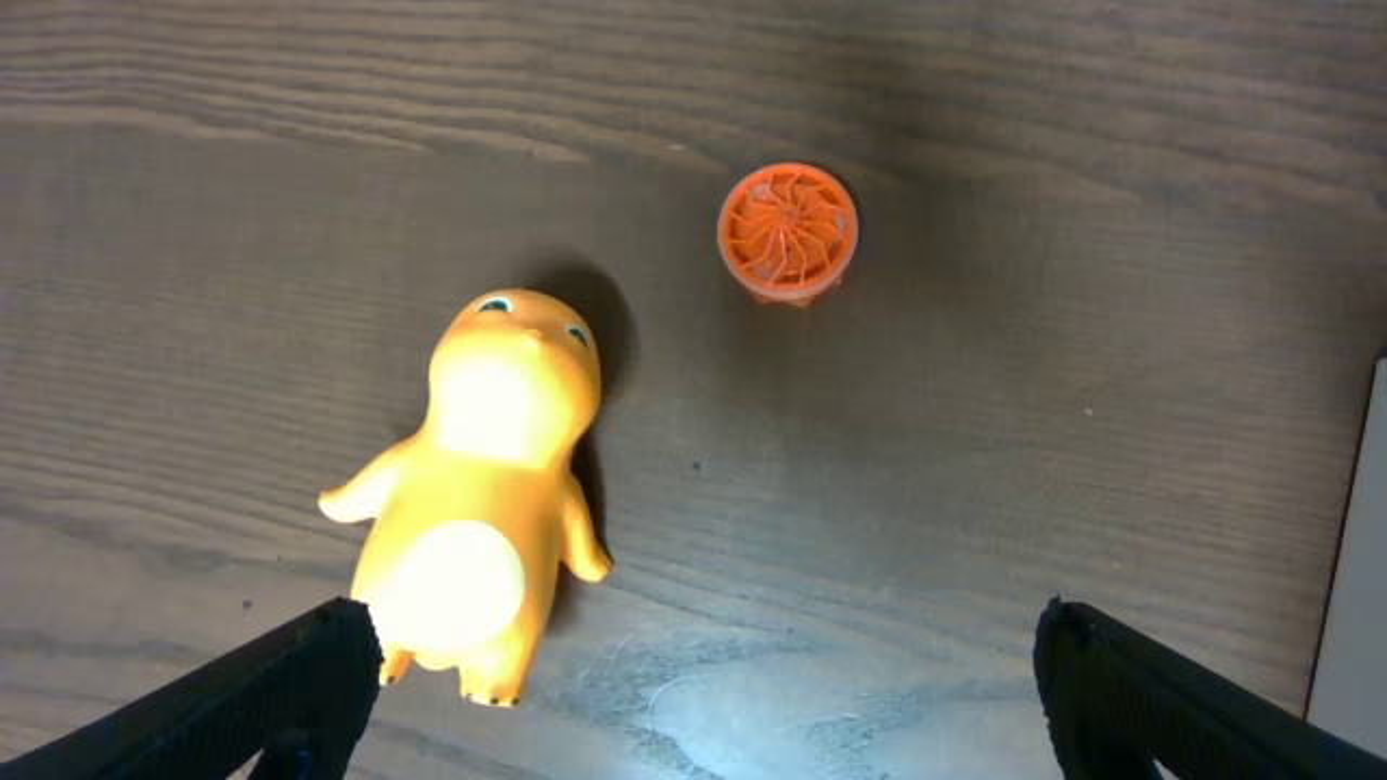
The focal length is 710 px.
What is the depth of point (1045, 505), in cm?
25.7
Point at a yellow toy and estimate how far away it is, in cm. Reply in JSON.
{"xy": [469, 490], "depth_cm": 22.9}
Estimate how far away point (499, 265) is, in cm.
30.1
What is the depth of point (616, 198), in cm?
29.7
